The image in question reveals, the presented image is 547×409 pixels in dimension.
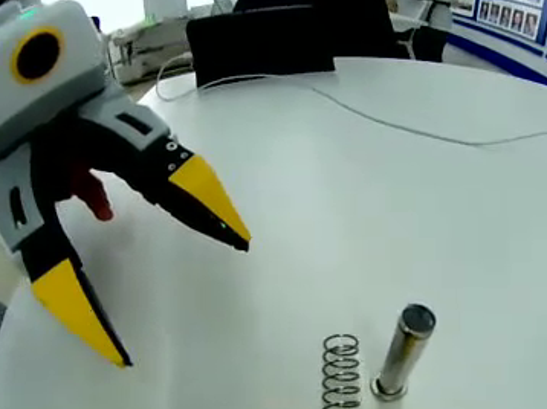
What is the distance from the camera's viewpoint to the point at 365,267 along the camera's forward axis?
6.77 inches

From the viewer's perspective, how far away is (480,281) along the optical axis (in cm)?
15.3

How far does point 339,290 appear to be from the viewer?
16.2 cm

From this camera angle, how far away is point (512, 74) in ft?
7.127

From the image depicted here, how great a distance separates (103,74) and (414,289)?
8.36 inches

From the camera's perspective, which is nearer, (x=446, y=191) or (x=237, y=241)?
(x=237, y=241)

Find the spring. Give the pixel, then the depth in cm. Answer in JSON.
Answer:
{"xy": [339, 389], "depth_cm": 11.9}

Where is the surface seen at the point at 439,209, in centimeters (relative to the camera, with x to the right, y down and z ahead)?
(11.5, 0.0, 20.6)

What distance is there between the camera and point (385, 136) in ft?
0.976

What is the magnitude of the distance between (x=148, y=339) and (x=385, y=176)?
202 millimetres

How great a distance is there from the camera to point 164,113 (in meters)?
0.427

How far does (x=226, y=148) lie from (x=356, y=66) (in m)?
0.356

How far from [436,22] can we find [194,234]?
2.324 meters

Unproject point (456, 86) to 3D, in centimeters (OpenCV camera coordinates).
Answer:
(28.6, -21.5, 45.3)

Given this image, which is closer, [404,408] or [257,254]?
[404,408]

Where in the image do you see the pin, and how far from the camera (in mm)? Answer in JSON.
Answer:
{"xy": [405, 347], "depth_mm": 86}

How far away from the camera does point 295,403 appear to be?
11.7 cm

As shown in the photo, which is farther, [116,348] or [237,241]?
[237,241]

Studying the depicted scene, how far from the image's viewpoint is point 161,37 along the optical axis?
12.515 ft
